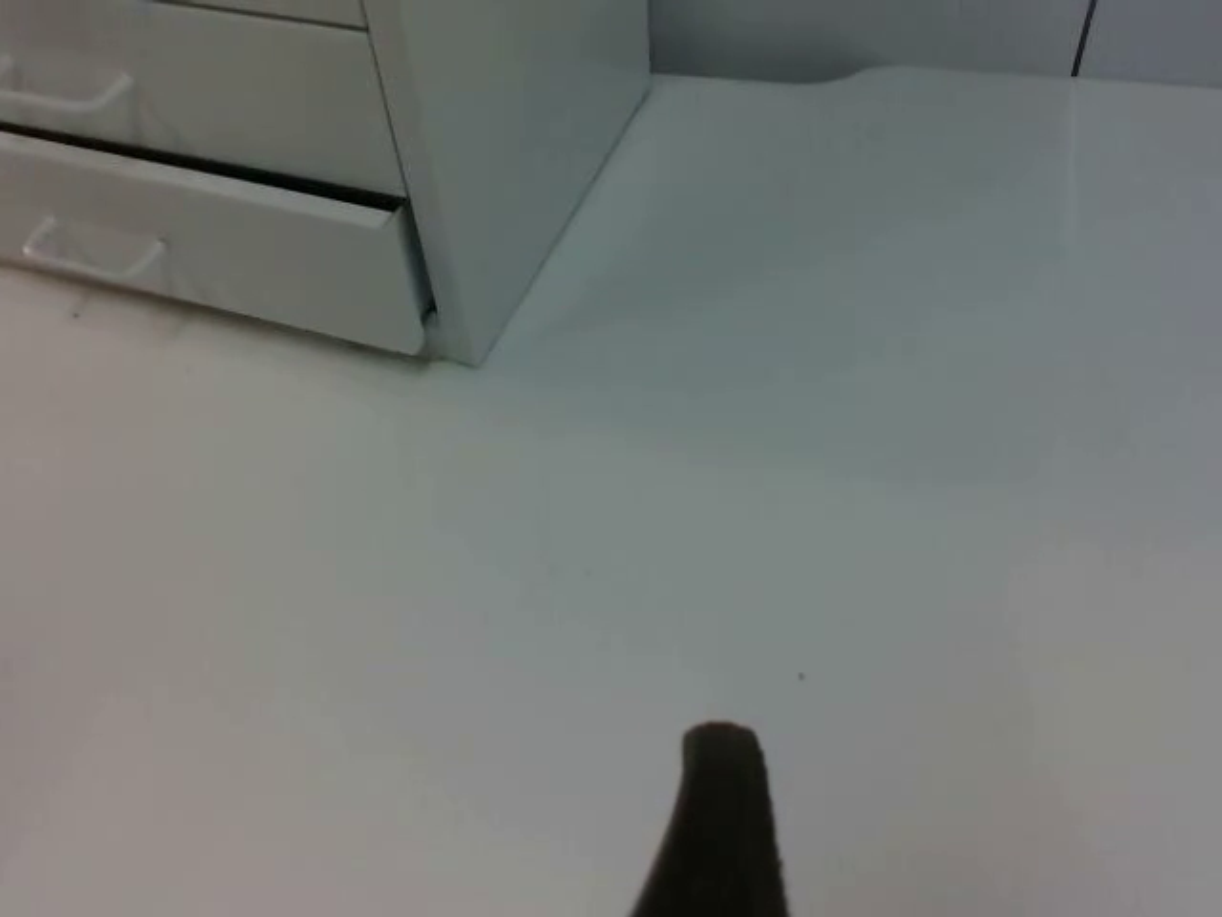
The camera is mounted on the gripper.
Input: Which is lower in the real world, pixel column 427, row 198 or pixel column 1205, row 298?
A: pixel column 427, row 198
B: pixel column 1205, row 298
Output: B
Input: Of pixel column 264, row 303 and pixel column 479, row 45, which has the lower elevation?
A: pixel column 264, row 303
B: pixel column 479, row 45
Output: A
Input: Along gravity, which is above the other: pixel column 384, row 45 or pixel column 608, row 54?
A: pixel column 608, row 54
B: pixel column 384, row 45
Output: B
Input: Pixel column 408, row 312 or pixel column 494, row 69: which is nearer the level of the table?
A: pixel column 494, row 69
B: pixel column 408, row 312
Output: B
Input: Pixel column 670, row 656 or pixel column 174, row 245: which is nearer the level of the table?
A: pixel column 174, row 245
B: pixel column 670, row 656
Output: B
